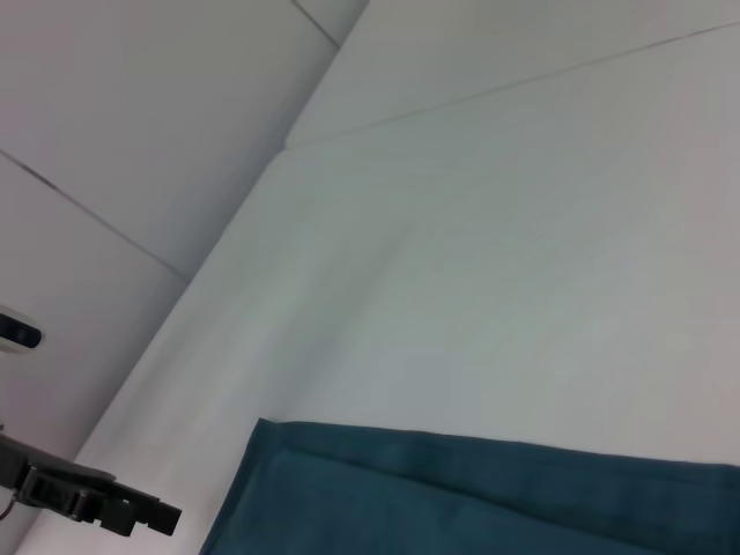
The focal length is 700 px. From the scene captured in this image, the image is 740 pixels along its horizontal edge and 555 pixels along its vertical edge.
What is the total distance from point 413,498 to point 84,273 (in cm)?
63.1

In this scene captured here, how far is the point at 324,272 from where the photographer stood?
638 millimetres

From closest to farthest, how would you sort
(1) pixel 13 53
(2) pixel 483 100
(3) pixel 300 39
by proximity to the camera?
(2) pixel 483 100
(1) pixel 13 53
(3) pixel 300 39

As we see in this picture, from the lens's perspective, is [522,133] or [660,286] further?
[522,133]

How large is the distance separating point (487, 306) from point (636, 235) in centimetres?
10.0

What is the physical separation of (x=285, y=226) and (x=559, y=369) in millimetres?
461

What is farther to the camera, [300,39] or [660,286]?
[300,39]

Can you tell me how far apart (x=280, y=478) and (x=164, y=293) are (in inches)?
20.24

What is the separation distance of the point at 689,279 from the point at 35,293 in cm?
74.8

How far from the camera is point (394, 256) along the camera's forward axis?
56.1 centimetres

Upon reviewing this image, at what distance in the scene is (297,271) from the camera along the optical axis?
681mm

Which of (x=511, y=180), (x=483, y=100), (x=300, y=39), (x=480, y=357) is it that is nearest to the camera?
(x=480, y=357)

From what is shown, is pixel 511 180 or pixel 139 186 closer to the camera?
pixel 511 180

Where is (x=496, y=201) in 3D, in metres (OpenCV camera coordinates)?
(0.086, -0.056, 0.502)

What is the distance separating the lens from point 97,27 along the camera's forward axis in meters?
0.84

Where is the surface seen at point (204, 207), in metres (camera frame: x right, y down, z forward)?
(-0.231, -0.097, 0.940)

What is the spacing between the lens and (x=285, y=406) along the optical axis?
553mm

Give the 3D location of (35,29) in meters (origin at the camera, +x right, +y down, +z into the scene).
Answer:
(-0.391, -0.287, 0.810)

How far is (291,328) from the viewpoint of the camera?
621mm

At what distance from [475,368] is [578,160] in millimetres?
157

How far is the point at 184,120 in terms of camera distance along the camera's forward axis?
0.91 m

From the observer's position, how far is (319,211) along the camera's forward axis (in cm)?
72.7

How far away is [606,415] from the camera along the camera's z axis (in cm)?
33.3
